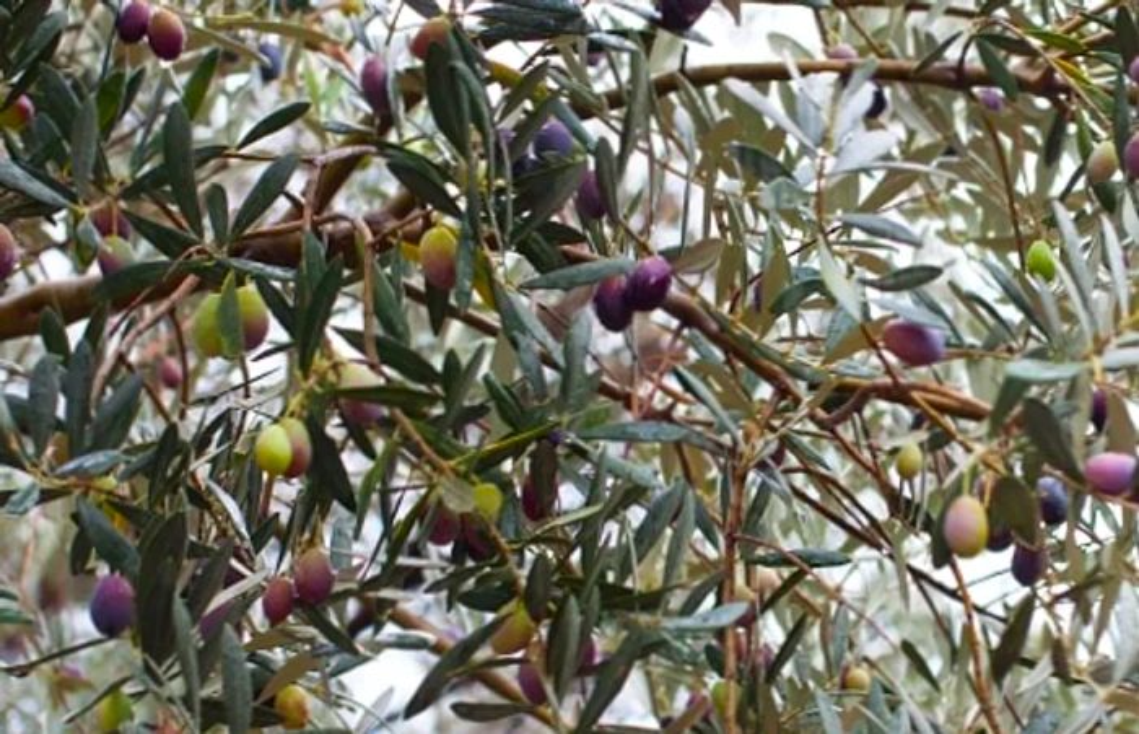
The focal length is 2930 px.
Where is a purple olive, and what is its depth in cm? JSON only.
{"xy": [913, 342], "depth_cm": 94.9}
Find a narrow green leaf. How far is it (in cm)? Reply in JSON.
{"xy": [181, 165], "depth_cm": 99.2}
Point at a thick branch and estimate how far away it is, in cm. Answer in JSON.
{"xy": [846, 65], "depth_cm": 122.0}
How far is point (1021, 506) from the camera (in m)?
0.914
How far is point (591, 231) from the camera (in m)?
1.079
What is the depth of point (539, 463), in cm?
102.5
